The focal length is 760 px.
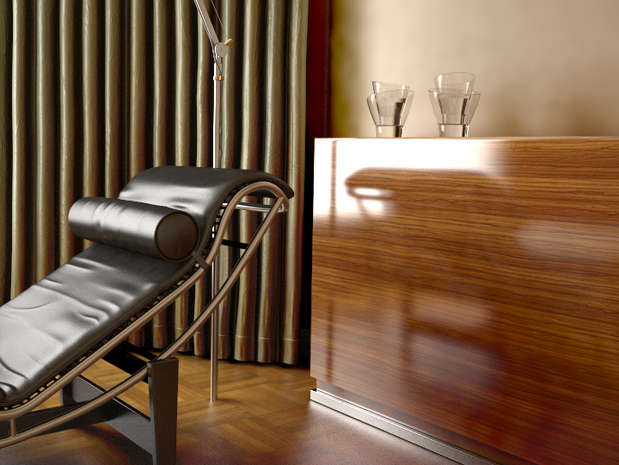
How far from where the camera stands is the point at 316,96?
124 inches

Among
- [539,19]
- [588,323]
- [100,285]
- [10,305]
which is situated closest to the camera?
[588,323]

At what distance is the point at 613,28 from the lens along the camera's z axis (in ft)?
7.11

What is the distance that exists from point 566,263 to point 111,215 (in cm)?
117

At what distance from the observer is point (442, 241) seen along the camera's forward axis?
6.99 ft

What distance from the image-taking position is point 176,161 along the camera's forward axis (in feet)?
10.1

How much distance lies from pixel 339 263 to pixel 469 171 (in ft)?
1.99

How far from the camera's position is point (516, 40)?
7.94 ft

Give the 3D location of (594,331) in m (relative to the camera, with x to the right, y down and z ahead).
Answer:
(0.66, 0.23, 1.79)

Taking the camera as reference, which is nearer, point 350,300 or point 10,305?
point 10,305

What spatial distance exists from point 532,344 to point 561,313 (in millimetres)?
122

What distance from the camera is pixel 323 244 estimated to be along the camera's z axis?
8.31ft

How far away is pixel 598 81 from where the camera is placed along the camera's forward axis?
2.21 metres

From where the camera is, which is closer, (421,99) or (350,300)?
(350,300)

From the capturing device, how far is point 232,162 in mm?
2999

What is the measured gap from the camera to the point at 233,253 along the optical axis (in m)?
3.04

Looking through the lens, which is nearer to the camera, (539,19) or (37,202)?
(539,19)

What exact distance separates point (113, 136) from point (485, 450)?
6.13ft

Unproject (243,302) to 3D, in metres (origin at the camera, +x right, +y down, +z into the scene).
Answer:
(-0.26, 0.28, 3.01)

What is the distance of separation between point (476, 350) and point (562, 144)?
597 millimetres

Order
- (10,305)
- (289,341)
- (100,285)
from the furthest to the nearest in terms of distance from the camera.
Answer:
1. (289,341)
2. (10,305)
3. (100,285)

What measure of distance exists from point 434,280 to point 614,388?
566 millimetres

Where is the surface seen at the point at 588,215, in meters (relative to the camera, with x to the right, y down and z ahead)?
(0.65, -0.04, 1.78)
